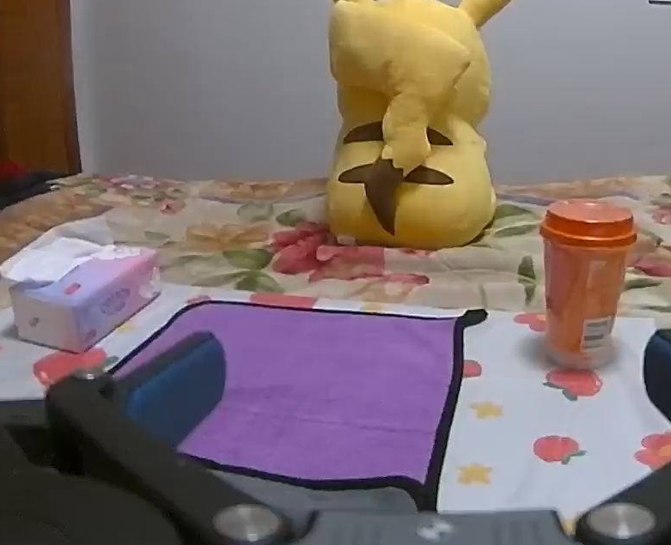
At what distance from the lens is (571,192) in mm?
1032

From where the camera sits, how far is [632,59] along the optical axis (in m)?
1.59

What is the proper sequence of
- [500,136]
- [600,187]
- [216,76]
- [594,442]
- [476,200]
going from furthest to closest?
[216,76]
[500,136]
[600,187]
[476,200]
[594,442]

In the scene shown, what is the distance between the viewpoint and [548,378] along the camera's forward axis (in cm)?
50.5

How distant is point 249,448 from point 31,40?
186.2 centimetres

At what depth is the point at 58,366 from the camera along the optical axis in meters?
0.55

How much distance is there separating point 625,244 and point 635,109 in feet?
4.61

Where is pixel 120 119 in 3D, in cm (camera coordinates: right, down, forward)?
(-75.8, -50.4, 208.1)

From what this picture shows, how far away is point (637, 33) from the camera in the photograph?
156.1 centimetres

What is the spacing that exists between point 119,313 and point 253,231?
0.39m

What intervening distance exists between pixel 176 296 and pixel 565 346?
0.42 meters

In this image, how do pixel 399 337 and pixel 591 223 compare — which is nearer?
pixel 591 223

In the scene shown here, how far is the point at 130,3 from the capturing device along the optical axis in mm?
1925

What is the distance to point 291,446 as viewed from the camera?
17.23 inches

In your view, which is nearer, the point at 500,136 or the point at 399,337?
the point at 399,337

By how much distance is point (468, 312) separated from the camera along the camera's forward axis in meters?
0.62

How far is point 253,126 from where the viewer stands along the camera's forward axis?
1.96 metres

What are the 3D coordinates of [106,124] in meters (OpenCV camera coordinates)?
(-0.818, -0.494, 2.101)

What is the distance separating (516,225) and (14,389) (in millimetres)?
729

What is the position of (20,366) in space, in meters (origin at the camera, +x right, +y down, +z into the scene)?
(-0.300, 0.096, 0.547)

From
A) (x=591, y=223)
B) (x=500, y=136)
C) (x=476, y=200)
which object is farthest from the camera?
(x=500, y=136)

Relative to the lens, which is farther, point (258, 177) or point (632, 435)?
point (258, 177)

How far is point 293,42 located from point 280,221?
1.01 metres
